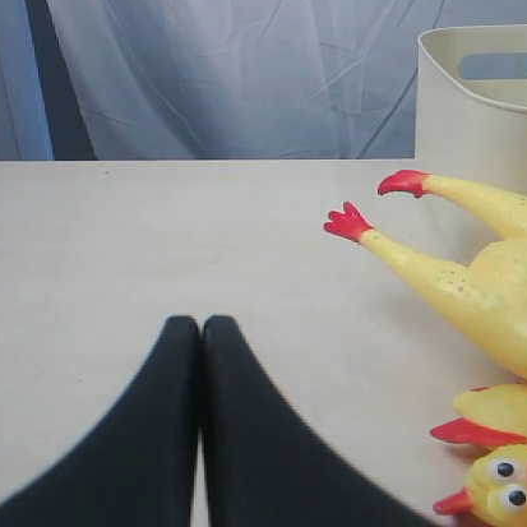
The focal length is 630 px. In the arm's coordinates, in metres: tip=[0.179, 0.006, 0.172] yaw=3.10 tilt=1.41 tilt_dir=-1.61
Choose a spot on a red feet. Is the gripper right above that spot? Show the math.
Red feet: pixel (408, 181)
Where the gripper would land: below the picture
Offset right in the picture ≈ 0.136 m
Offset up in the picture ≈ 0.277 m
Picture right, in the arm's axes = (cos(yaw), sin(yaw)) = (cos(3.10), sin(3.10)) = (-0.999, 0.042)
Picture up, in the arm's axes = (-sin(yaw), cos(yaw)) = (-0.042, -0.999)
Move = offset right * picture right + offset up * picture up = 0.136 * (-0.999, 0.042) + 0.277 * (-0.042, -0.999) = (-0.147, -0.271) m
Goal = tip + move = (0.179, 0.006) + (-0.147, -0.271) = (0.032, -0.265) m
Length of the move = sqrt((-0.147)^2 + (-0.271)^2) = 0.308 m
Lined up (within 0.02 m)? 0.308 >= 0.02, so no
